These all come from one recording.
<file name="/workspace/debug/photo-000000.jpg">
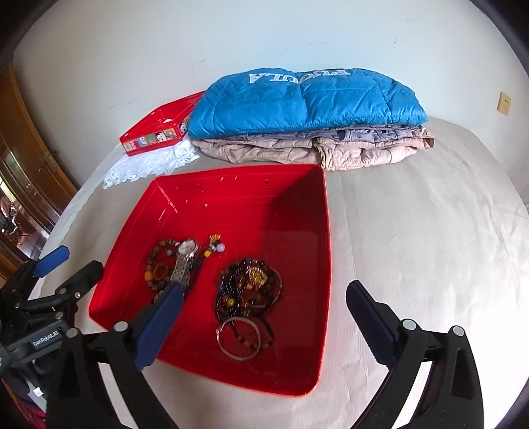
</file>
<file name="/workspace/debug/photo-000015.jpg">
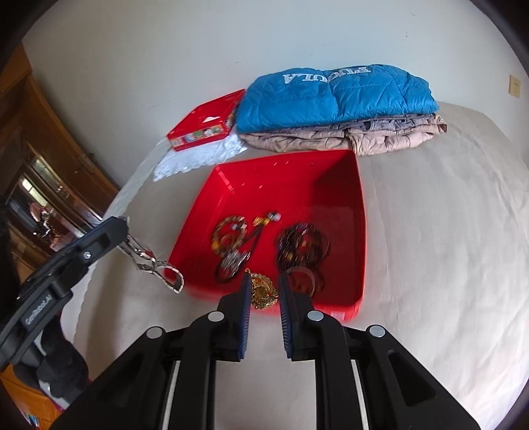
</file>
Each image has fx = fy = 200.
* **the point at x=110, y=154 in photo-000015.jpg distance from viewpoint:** 1.056 m
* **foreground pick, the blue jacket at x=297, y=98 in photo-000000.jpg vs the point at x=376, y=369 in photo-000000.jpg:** the point at x=376, y=369 in photo-000000.jpg
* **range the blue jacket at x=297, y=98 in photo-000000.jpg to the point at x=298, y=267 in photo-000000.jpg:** 0.277 m
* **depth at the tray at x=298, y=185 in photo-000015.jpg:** 0.354 m
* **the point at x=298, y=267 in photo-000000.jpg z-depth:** 0.223 m
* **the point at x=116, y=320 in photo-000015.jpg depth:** 0.313 m
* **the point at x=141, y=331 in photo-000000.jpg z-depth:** 0.061 m
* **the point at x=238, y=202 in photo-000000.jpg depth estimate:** 0.298 m
